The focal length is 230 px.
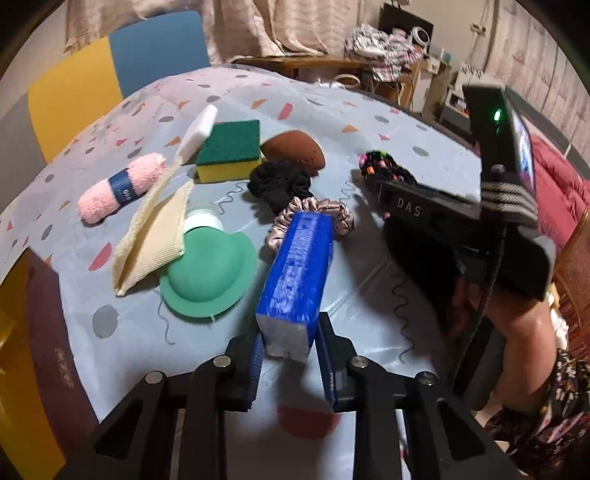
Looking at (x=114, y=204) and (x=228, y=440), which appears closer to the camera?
(x=228, y=440)

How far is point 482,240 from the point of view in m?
0.08

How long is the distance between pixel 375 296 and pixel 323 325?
7.0cm

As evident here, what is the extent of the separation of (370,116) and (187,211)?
1.256ft

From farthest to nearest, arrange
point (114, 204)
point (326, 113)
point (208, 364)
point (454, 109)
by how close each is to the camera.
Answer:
point (454, 109), point (326, 113), point (114, 204), point (208, 364)

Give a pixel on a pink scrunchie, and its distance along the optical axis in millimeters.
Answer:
[342,217], 172 millimeters

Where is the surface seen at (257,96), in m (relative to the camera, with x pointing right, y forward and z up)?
(-0.060, 0.345, 0.303)

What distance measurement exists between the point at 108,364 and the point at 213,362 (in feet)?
0.41

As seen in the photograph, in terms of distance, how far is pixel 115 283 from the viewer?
140 mm

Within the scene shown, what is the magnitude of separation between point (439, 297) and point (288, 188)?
15.6 centimetres

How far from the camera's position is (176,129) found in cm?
30.7

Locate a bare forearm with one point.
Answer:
[524, 354]

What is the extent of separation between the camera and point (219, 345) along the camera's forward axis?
0.451ft

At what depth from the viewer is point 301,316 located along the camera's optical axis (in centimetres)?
9.2

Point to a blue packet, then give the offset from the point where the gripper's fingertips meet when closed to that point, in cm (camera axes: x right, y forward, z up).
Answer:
(297,275), offset (0.4, -2.7, 2.7)

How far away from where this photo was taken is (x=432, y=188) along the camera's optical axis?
0.17 m

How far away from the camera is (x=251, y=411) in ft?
0.37

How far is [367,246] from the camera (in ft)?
0.60

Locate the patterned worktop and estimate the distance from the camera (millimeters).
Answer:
(368, 280), 165 millimeters

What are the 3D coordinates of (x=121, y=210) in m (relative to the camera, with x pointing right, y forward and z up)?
(-0.198, 0.210, 0.056)

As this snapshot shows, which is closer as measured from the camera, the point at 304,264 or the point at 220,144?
the point at 304,264
